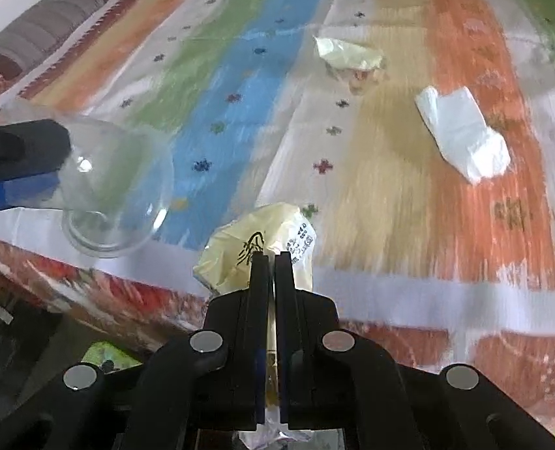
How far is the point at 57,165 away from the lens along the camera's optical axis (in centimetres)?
12.0

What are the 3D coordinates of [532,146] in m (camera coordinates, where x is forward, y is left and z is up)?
(0.363, -0.276, 0.074)

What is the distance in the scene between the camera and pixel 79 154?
0.13 meters

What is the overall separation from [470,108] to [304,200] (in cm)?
20.0

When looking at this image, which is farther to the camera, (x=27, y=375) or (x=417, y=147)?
(x=27, y=375)

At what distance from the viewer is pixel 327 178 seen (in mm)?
394

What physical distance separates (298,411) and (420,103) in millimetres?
405

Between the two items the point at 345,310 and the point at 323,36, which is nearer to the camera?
the point at 345,310

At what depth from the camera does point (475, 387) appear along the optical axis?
0.07 m

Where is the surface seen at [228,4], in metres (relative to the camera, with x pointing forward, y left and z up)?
(0.718, 0.099, 0.443)

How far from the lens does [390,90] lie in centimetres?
45.7

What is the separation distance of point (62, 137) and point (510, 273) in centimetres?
32.8

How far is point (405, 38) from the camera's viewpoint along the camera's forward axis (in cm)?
51.2

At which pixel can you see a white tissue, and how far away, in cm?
(464, 133), 36.0 cm

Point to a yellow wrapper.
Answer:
[350,55]

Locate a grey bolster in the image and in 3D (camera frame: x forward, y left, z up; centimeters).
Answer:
[44, 29], at (83.6, 62.3, 49.7)

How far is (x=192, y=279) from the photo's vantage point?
0.36m

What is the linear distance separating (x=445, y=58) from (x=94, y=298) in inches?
21.67

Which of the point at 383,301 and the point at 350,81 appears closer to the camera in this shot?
the point at 383,301

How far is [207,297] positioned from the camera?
35.6 cm
